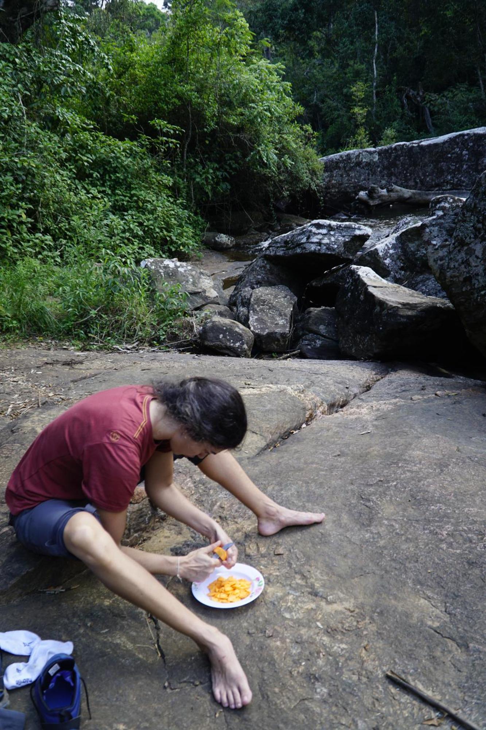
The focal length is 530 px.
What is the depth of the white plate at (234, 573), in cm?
190.2
